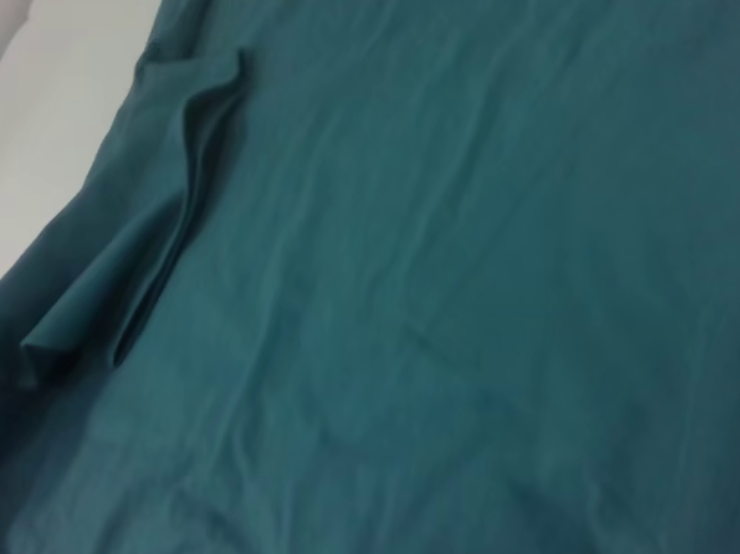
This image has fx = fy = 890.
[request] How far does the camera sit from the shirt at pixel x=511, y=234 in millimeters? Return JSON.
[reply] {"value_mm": 303}
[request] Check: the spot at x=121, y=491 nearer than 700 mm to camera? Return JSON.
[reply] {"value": true}
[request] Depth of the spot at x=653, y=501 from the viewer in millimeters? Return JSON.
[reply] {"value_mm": 234}
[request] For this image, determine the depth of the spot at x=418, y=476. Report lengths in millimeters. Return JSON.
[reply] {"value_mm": 292}
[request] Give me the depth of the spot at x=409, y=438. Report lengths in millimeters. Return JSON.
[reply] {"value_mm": 301}
